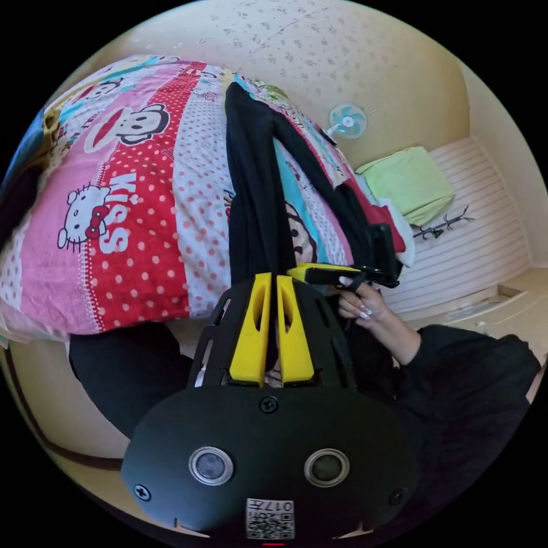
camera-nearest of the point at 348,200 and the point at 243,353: The point at 243,353.
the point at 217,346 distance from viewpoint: 2.8 in.
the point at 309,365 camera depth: 2.6 in.
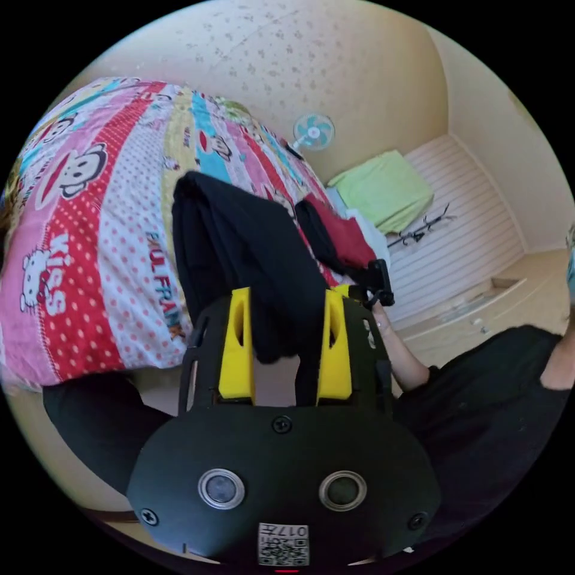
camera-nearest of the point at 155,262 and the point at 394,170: The point at 155,262.
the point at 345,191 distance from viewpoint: 73.8 in.
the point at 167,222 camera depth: 9.4 in.
